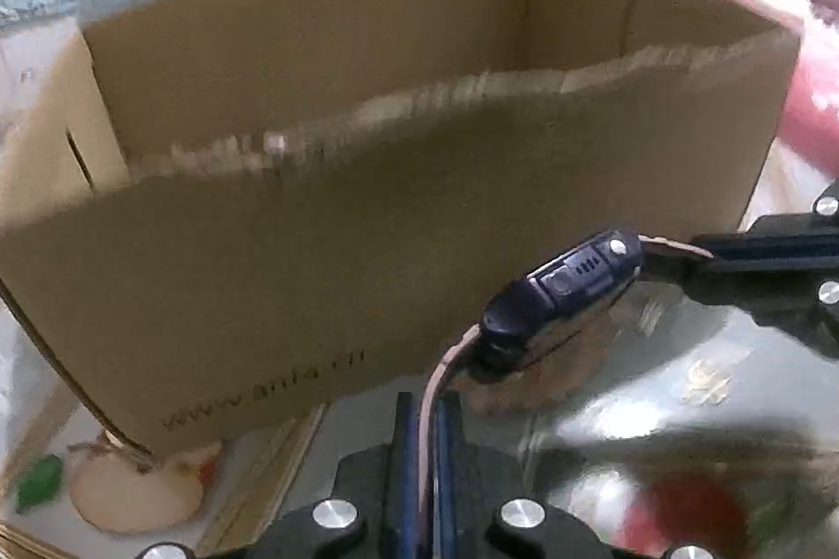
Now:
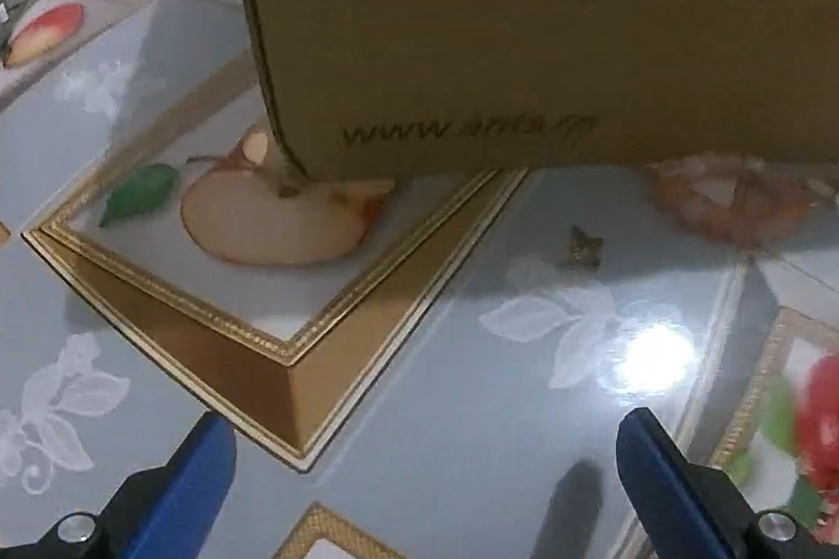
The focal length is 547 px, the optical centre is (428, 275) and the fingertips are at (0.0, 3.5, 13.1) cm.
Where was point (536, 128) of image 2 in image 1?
[313, 376]
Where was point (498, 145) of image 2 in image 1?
[290, 395]
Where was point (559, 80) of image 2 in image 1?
[306, 340]
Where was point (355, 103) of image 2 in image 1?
[162, 401]
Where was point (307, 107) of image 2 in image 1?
[129, 411]
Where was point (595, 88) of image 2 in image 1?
[342, 334]
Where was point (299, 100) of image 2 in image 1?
[121, 409]
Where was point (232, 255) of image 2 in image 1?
[114, 527]
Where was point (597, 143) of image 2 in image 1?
[377, 365]
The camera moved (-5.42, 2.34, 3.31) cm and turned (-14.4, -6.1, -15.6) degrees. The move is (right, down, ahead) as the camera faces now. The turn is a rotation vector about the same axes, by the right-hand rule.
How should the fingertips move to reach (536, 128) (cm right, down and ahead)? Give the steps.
In image 1: (313, 376)
Lens distortion: small
Without the rotation = (313, 376) rotated by (14.4, 6.1, 15.6) degrees = (369, 212)
Shift in x = 369 − 536 = -167 px
Pixels from centre = 369 − 428 = -59 px
Depth = (focal length × move right − pixels from centre × move ahead) ÷ shift = (547 × (-5.42) − (-59) × 3.31) ÷ (-167) = (-2964.74 − (-195.29)) ÷ (-167) = -2769.45 ÷ (-167) = 16.6 cm
Right of the camera ≈ 3.4 cm
Down from the camera ≈ -4.6 cm
Offset = (right, down, depth) − fingertips = (3.4, -4.6, 16.6) − (0.0, 3.5, 13.1) = (3.4, -8.1, 3.5) cm
Would closing now pinch that exact spot? no
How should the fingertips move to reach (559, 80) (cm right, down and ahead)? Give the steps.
In image 1: (306, 340)
Lens distortion: small
Without the rotation = (306, 340) rotated by (14.4, 6.1, 15.6) degrees = (371, 176)
Shift in x = 371 − 559 = -188 px
Pixels from centre = 371 − 428 = -57 px
Depth = (focal length × move right − pixels from centre × move ahead) ÷ shift = (547 × (-5.42) − (-57) × 3.31) ÷ (-188) = (-2964.74 − (-188.67)) ÷ (-188) = -2776.07 ÷ (-188) = 14.8 cm
Right of the camera ≈ 3.8 cm
Down from the camera ≈ -5.6 cm
Offset = (right, down, depth) − fingertips = (3.8, -5.6, 14.8) − (0.0, 3.5, 13.1) = (3.8, -9.1, 1.7) cm
Would closing now pinch that exact spot? no
